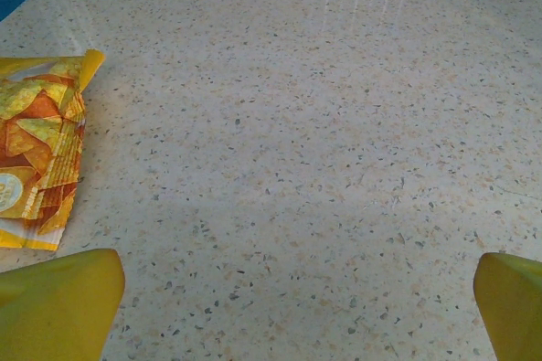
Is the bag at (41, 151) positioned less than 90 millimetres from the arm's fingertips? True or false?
false
